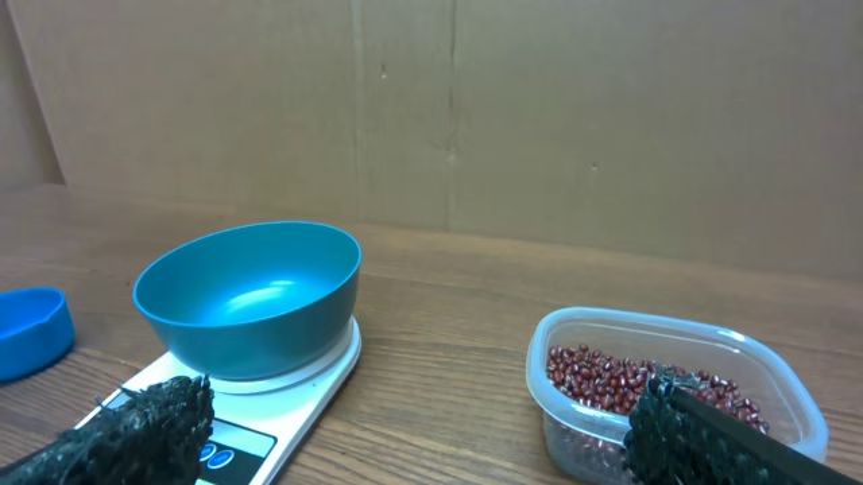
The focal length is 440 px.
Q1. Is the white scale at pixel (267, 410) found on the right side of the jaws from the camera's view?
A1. No.

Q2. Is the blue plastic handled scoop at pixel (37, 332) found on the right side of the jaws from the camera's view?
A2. No.

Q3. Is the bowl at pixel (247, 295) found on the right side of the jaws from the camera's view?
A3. No.

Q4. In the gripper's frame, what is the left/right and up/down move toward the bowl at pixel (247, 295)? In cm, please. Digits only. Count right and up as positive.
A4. [-17.0, -14.5]

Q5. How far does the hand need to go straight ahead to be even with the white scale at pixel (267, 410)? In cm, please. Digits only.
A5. 16.0

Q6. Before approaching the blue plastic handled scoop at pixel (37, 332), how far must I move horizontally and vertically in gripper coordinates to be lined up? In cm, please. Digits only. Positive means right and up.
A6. [-33.3, -15.3]

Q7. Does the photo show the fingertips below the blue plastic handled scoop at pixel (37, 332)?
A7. Yes.

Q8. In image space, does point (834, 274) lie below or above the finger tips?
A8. Above.

